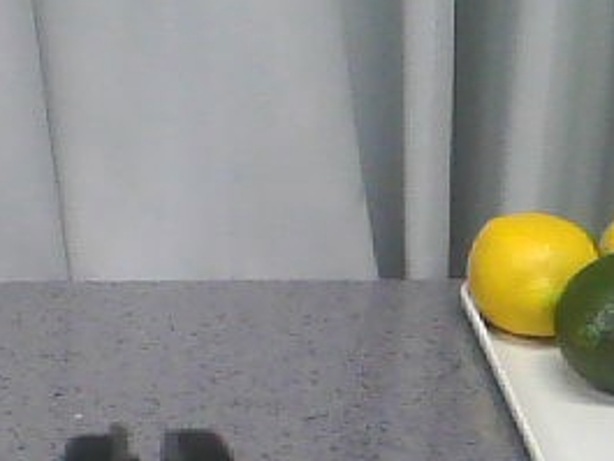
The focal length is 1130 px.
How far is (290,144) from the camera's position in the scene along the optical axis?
68.0 cm

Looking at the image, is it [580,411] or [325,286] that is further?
[325,286]

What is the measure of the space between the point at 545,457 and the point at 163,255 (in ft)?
0.939

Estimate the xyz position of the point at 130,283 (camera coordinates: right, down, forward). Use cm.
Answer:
(-10.8, 3.3, 69.3)

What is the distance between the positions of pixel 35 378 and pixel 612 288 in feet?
0.912

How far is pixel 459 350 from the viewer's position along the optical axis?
0.608 m

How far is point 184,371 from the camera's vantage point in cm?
57.6

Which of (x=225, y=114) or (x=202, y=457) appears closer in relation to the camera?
(x=202, y=457)

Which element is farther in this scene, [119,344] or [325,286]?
[325,286]

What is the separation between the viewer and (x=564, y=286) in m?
0.589

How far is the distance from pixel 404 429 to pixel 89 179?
0.868 ft

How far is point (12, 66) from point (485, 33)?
0.280 meters

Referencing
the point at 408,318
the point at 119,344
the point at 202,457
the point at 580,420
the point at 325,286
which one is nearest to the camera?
the point at 202,457

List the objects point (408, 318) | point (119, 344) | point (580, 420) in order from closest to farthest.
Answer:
point (580, 420) < point (119, 344) < point (408, 318)

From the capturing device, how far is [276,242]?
69.9cm

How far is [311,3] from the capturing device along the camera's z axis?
25.68 inches

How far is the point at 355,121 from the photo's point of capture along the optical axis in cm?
68.7

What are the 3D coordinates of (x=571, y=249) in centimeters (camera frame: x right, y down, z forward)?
(13.2, 1.0, 60.2)

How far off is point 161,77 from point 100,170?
0.069 metres

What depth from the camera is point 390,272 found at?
723mm

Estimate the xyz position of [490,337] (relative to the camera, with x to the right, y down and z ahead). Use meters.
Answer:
(0.095, 0.056, 0.620)

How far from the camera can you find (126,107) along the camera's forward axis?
66.8cm

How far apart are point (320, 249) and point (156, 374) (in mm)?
168
